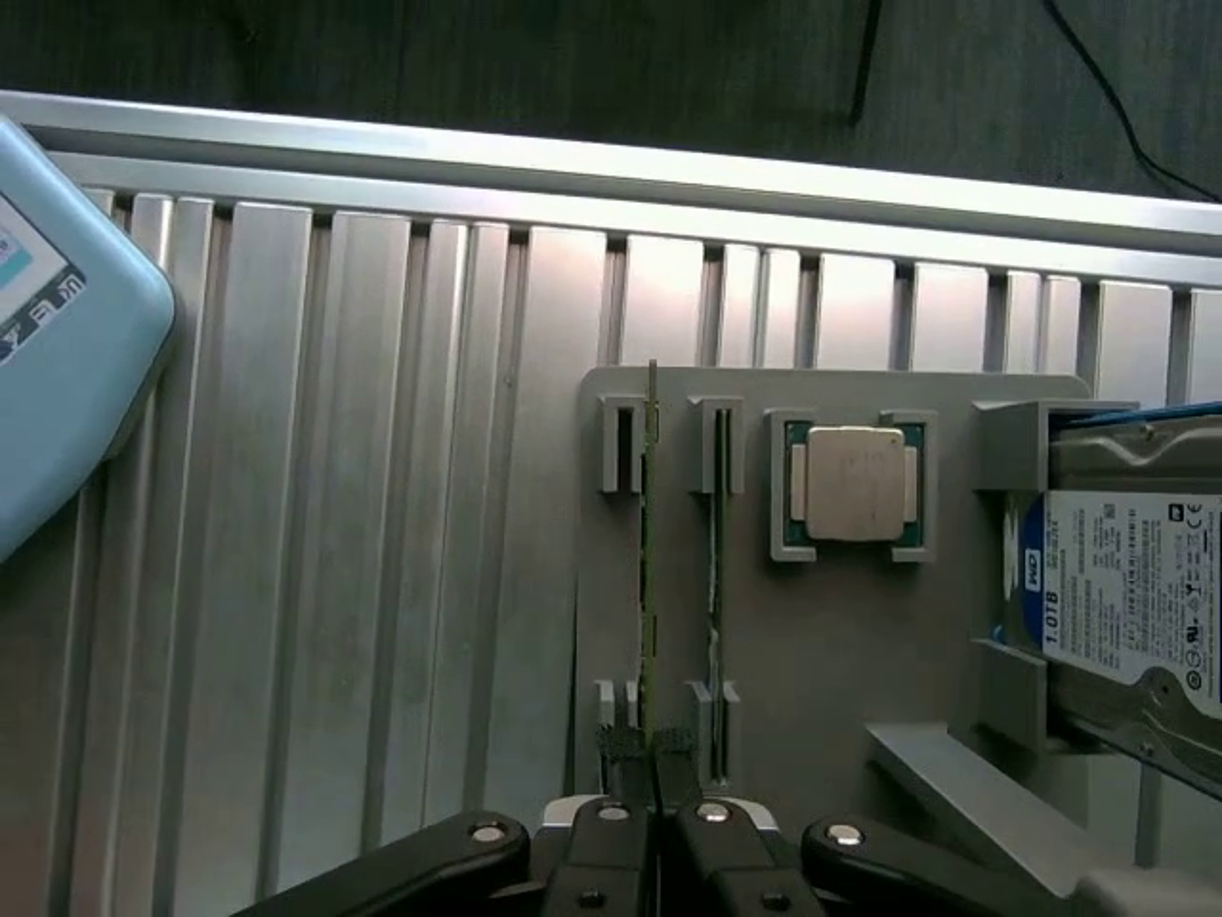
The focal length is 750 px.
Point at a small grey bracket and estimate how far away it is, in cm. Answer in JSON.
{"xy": [621, 409], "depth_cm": 28.0}
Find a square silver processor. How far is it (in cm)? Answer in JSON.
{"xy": [860, 469], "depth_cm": 28.5}
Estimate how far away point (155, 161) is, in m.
0.299
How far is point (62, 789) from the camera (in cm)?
29.4
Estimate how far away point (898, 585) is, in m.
0.299
